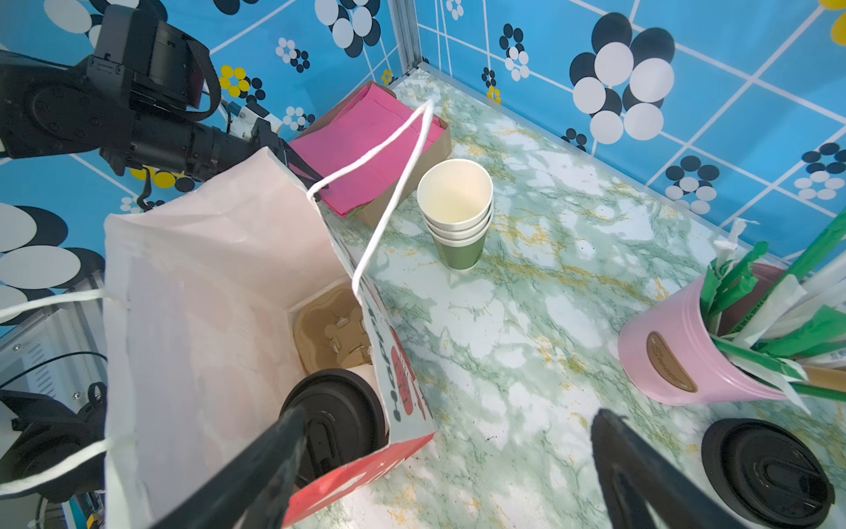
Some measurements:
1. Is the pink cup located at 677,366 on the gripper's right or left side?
Easy: right.
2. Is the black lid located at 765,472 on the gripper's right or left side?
Easy: right.
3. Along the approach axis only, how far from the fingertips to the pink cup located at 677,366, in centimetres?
Looks like 15 cm.
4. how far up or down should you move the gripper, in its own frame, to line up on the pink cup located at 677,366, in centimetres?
The gripper should go 12 cm down.
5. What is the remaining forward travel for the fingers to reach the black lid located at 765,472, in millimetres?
108 mm forward.
